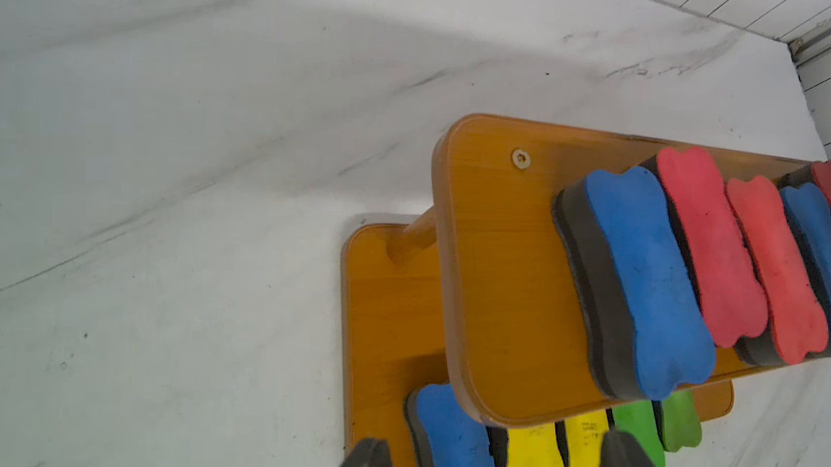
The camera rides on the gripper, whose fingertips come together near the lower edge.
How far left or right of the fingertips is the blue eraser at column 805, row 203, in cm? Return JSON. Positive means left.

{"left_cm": -14.7}

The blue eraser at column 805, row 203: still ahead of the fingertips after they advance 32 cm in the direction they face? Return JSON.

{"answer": false}

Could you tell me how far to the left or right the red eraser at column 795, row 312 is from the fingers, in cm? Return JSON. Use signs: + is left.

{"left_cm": -12.4}

